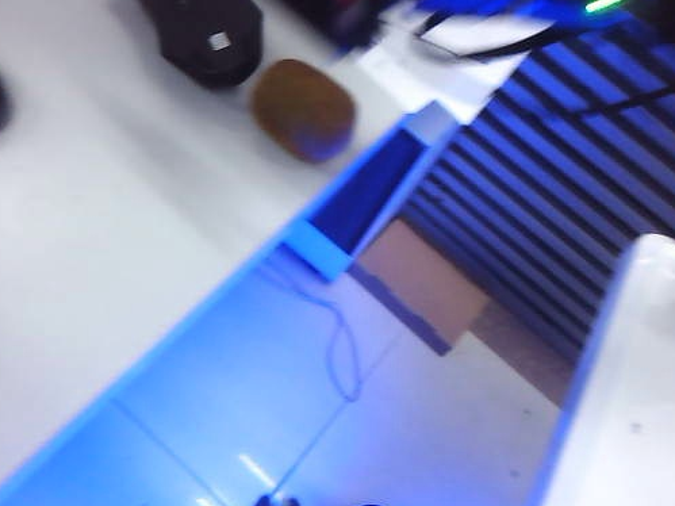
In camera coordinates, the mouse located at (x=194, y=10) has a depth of 40cm.
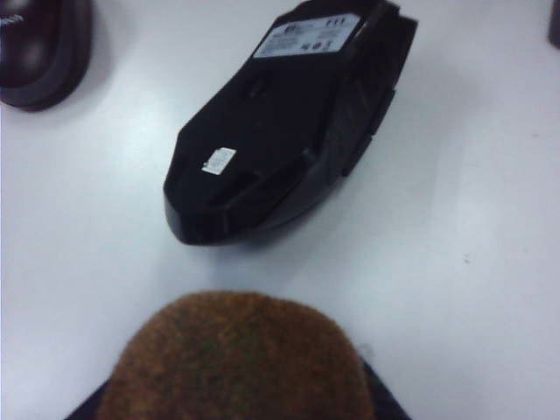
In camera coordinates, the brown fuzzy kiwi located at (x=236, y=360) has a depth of 8cm.
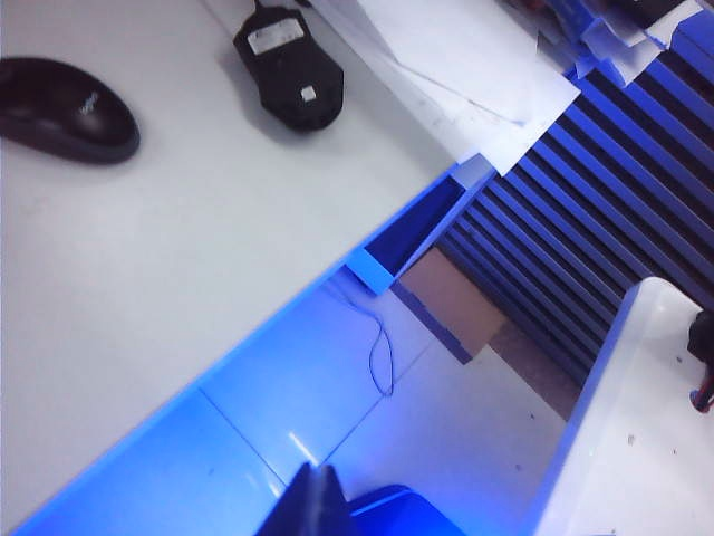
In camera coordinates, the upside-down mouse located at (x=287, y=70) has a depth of 40cm.
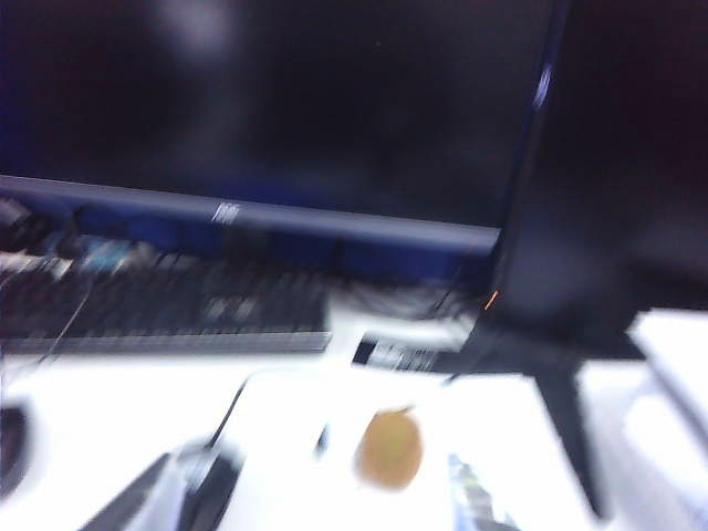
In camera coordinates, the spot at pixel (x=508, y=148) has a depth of 50cm.
